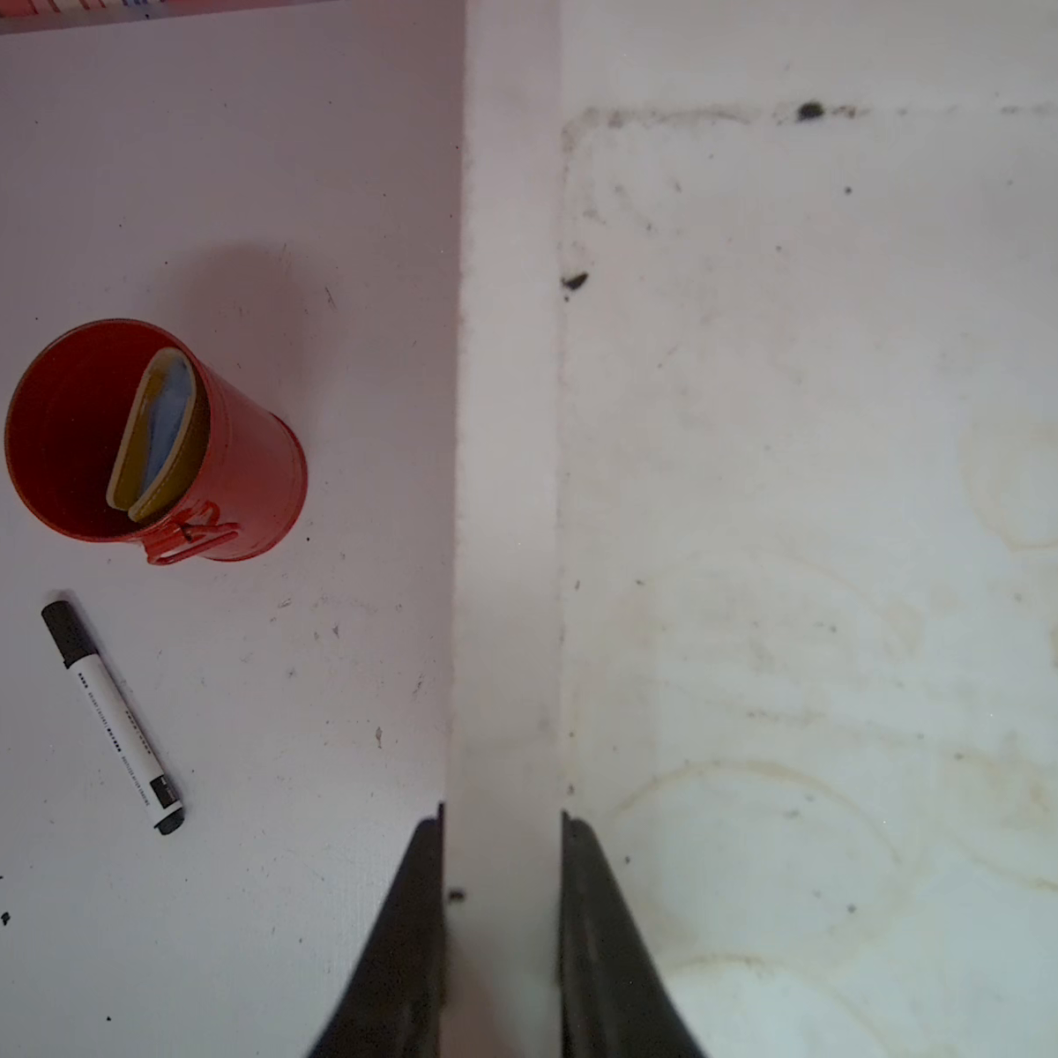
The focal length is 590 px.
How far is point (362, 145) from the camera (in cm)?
39.4
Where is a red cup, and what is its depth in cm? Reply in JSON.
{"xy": [231, 516], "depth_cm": 29.2}
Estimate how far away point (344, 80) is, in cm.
40.2
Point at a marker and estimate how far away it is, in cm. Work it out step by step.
Position in the image: (66, 629)
Edges: (50, 603), (176, 828)
Apparent size = sqrt((176 - 50)**2 + (828 - 603)**2) = 258 px
Real size ~ 14.8 cm
Depth = focal length * real size / apparent size = 590 * 14.8 / 258 = 33.8 cm
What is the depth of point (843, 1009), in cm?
11.3
